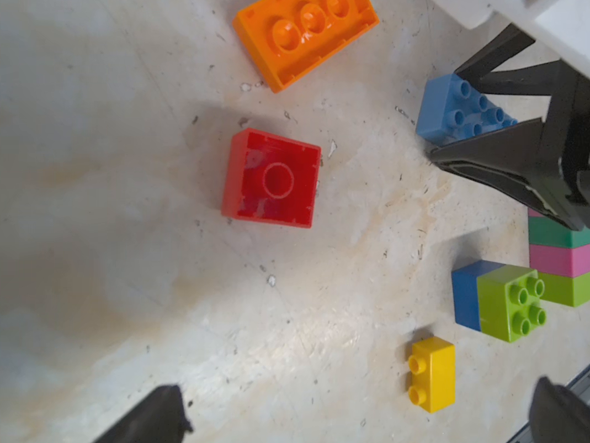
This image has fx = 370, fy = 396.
<question>Swiping the yellow brick at pixel (x=430, y=361) toward the gripper: left or right, from the camera's view?</question>
<answer>left</answer>
<question>Counting pixel columns from the left edge, does the orange brick at pixel (x=301, y=22) sit in a lower-numbered column than the yellow brick at pixel (x=430, y=361)?</question>
<answer>yes</answer>
